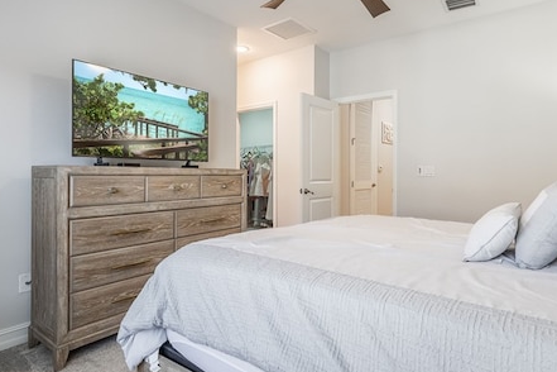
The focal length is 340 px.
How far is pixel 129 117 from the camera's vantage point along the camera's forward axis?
2.50 metres

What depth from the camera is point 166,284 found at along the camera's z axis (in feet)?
4.44

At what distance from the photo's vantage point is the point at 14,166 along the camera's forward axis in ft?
7.45

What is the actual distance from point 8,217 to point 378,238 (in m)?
2.23

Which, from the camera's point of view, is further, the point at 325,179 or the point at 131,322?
the point at 325,179

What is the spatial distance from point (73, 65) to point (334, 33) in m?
2.53

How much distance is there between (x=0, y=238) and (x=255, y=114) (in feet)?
12.4

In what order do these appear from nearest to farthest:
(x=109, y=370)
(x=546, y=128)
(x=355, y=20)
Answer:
(x=109, y=370) → (x=546, y=128) → (x=355, y=20)

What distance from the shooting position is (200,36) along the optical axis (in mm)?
3290

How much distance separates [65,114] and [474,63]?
3550 mm

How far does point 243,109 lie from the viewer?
15.3 ft

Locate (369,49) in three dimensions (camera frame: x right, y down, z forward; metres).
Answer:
(1.10, -1.63, 3.89)

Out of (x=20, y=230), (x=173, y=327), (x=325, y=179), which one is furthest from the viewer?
(x=325, y=179)

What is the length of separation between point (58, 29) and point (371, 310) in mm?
2715

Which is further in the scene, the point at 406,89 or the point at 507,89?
the point at 406,89

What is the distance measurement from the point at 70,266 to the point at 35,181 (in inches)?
24.5

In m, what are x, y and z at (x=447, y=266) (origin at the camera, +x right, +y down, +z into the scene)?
(0.58, 0.27, 1.11)

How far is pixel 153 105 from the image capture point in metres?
2.63

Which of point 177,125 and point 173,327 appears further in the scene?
point 177,125

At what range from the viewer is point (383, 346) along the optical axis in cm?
81

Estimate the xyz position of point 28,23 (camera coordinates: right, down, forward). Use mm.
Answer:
(-1590, -1050, 2299)

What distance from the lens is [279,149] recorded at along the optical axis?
423 cm

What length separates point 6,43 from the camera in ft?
7.28
